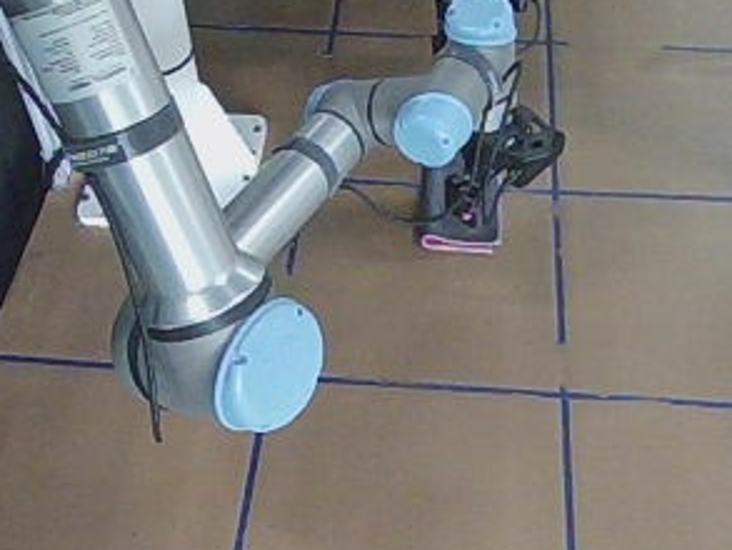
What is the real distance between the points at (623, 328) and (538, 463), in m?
0.262
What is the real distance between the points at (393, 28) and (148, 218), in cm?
115.8
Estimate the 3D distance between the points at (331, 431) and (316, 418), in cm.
3.1
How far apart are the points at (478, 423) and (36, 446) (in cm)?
57.2
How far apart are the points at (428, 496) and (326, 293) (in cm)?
36.4
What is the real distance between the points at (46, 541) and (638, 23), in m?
1.386
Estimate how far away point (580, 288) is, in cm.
135.0
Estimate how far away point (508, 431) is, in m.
1.200
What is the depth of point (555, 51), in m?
1.681
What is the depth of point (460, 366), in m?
1.258
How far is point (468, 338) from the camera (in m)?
1.291
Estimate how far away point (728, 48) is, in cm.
167.9
